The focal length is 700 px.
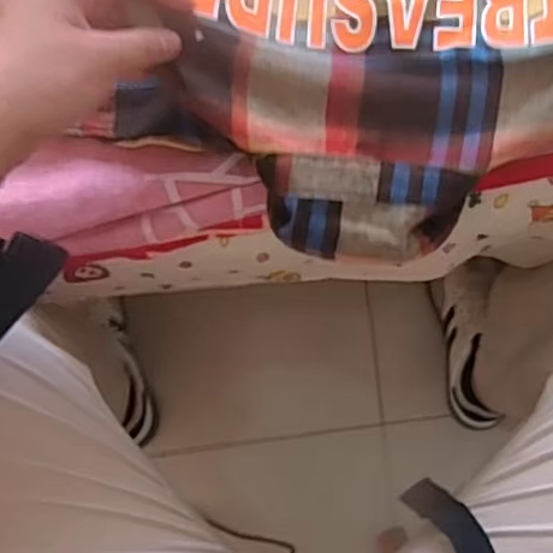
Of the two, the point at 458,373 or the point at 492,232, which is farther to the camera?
the point at 458,373

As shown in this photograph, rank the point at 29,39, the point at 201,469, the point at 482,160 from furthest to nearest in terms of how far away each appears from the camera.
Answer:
the point at 201,469 → the point at 482,160 → the point at 29,39

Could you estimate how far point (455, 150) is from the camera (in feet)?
1.503

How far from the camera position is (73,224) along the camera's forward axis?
1.659 feet

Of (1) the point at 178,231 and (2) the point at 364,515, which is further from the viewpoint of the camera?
(2) the point at 364,515

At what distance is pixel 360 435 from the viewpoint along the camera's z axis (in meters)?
0.976

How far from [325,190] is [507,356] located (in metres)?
0.424

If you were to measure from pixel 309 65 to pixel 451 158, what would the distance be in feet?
0.370

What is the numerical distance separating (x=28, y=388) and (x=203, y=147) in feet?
0.628

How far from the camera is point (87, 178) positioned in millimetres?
514

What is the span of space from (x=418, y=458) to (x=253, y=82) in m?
0.644

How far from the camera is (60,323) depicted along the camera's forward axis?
0.803 metres

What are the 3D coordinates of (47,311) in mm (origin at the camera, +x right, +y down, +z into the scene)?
(-237, 35, 800)

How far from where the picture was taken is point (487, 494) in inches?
20.65

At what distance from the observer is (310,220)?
0.460m

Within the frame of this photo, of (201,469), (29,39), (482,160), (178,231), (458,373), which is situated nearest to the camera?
(29,39)

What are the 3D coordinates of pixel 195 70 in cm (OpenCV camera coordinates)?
(-4.9, -13.1, 45.0)

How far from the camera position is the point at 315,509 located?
96.3 cm

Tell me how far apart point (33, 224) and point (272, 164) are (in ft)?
0.567

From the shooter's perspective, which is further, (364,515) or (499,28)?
(364,515)

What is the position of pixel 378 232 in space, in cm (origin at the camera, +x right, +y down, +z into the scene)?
(6.9, -3.0, 46.1)

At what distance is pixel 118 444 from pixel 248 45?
28.8cm

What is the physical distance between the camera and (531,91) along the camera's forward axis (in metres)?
0.447
